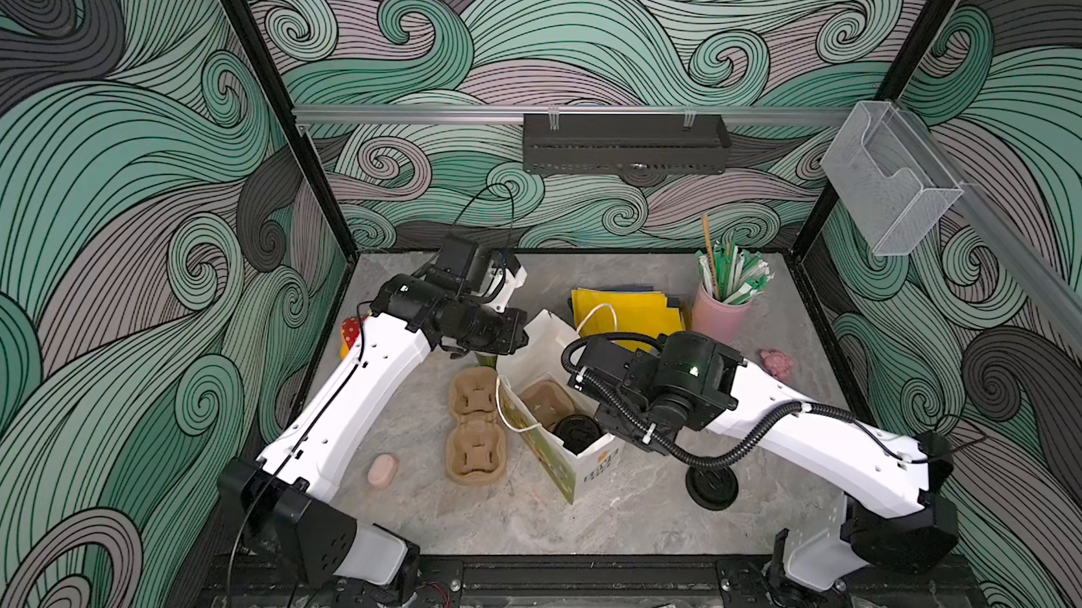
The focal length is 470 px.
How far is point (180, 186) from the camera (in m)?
0.71
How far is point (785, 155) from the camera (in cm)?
106.7
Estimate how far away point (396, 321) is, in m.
0.50
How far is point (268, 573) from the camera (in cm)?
76.3
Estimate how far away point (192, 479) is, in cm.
73.8
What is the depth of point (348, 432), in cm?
44.3
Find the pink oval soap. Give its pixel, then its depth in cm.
(382, 469), 84.8 cm
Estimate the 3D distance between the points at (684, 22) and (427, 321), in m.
0.72
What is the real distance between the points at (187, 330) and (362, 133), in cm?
52.1
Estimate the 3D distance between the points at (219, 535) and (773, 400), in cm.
89.5
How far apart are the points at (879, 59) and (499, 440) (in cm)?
100.4
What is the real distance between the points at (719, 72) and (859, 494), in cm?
78.6
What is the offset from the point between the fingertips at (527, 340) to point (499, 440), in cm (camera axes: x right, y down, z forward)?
-5.5, 19.0, 9.5
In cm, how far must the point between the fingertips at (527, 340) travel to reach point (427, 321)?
27.2
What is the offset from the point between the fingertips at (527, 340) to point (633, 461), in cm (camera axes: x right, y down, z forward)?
19.2, 24.2, 13.2
